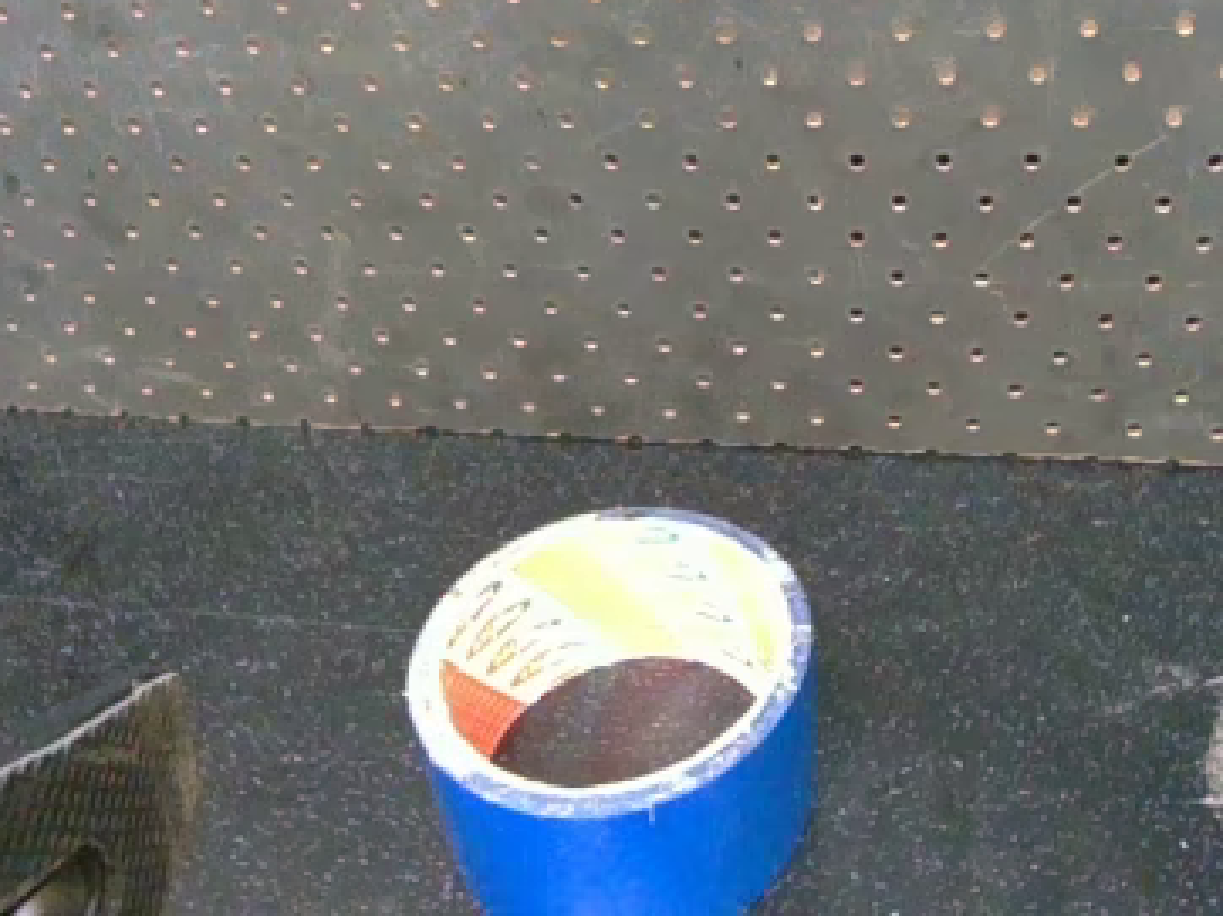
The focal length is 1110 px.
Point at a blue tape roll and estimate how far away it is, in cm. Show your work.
Position in the image: (630, 860)
Endpoints: (417, 726), (812, 726)
Span in the image = 812 − 417 = 395 px
True span ≈ 8.5 cm
Distance = focal length × true span / span in the image = 1110 × 8.5 / 395 = 23.9 cm
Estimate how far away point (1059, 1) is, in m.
0.307
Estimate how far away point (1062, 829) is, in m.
0.253
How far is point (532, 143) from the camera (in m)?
0.355
